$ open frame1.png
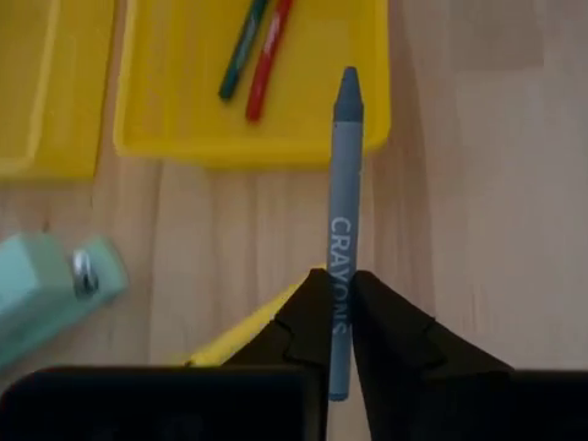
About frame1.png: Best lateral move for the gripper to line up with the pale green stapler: left.
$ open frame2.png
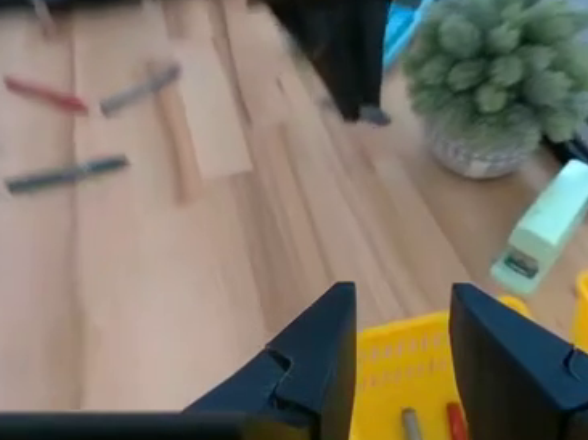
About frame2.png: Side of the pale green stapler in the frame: right.
